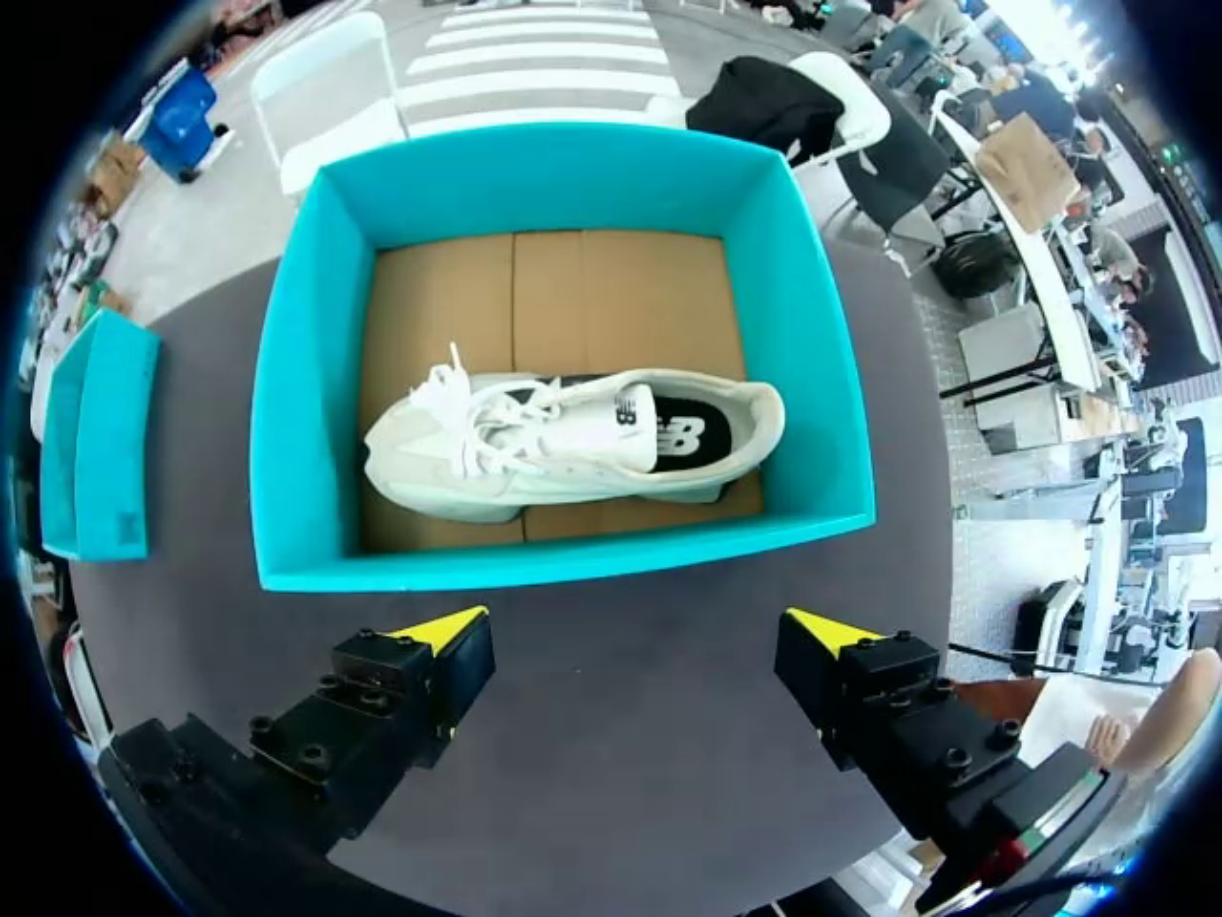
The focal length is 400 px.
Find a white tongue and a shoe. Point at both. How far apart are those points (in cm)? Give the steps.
White tongue: at (613, 428), depth ≈ 22.6 cm
Shoe: at (478, 447), depth ≈ 22.2 cm
Difference in the image plane ≈ 8.0 cm
Depth difference = 22.6 - 22.2 = 0.4 cm
Straight-line distance = √(difference in the image plane² + depth difference²) = √(8.0² + 0.4²) = 8.0 cm
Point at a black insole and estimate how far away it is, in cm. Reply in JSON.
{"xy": [694, 430], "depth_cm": 27.3}
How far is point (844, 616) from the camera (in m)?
0.37
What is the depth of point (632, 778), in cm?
30.8
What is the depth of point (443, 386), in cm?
22.9
